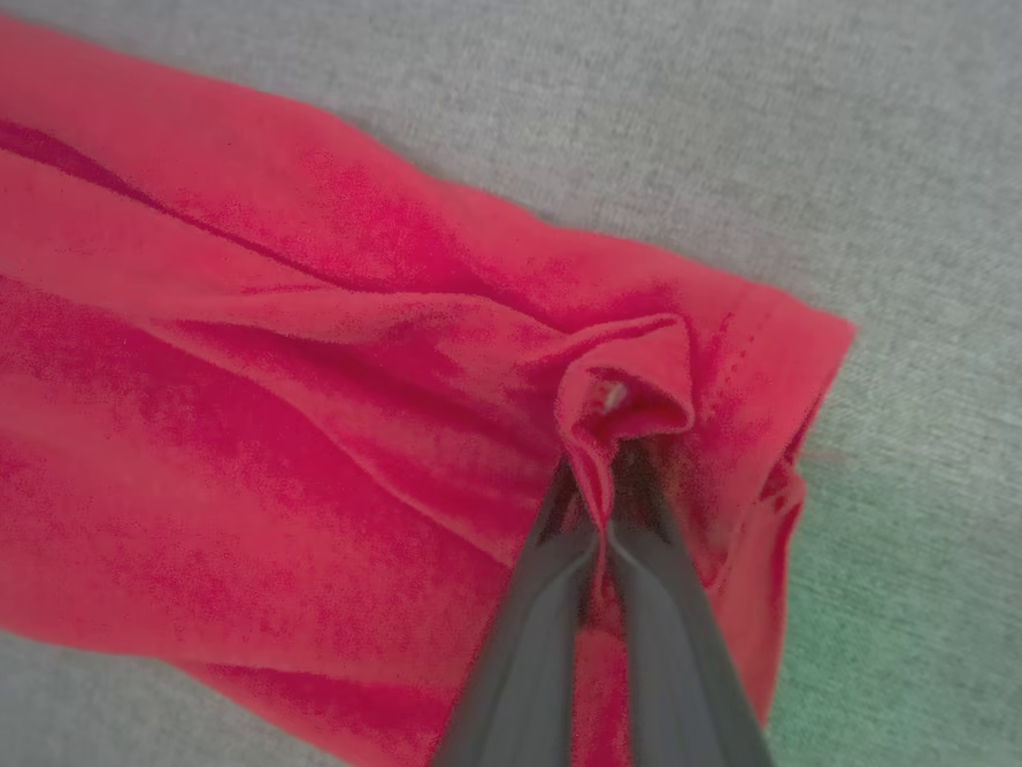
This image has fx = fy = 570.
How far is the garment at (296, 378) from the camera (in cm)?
11.9
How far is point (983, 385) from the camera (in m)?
0.107
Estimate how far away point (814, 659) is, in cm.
10.6
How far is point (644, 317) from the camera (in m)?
0.103
